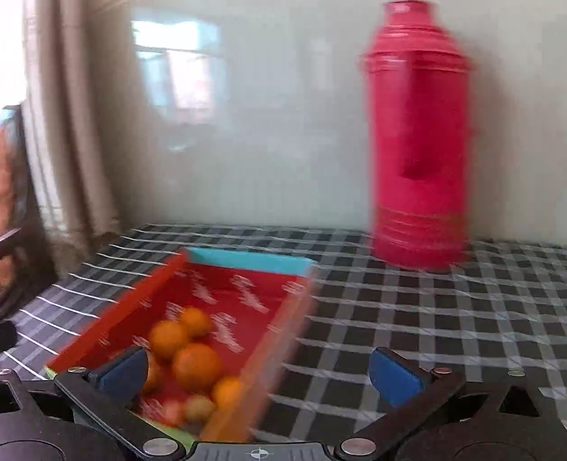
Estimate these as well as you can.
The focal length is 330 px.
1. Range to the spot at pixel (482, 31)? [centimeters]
38.4
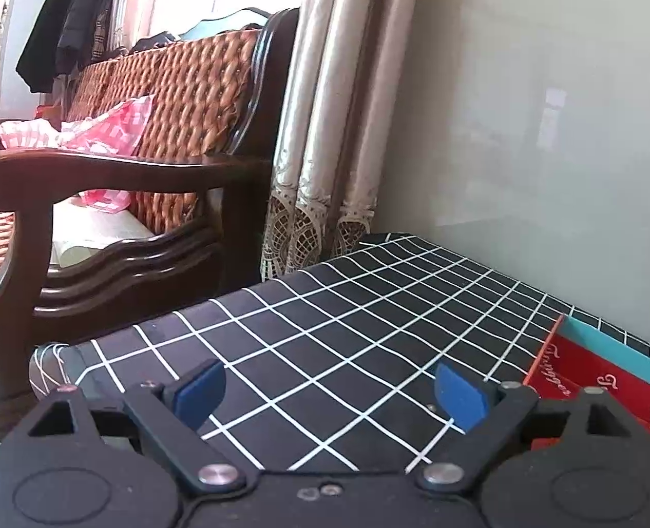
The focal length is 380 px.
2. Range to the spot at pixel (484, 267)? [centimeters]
53.1
